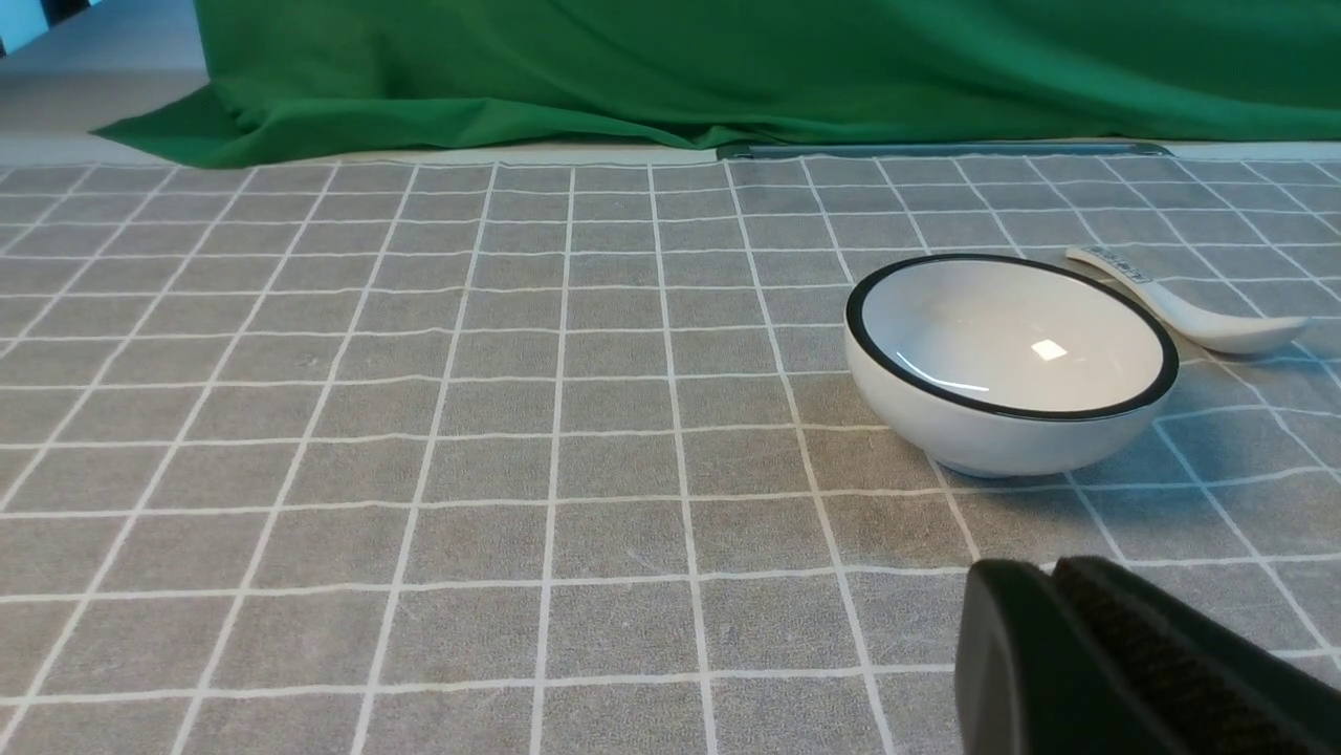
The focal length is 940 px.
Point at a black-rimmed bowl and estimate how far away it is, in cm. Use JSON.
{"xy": [1012, 362], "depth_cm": 37.1}
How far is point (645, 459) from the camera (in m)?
0.362
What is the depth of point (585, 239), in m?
0.515
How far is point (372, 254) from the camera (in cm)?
49.6
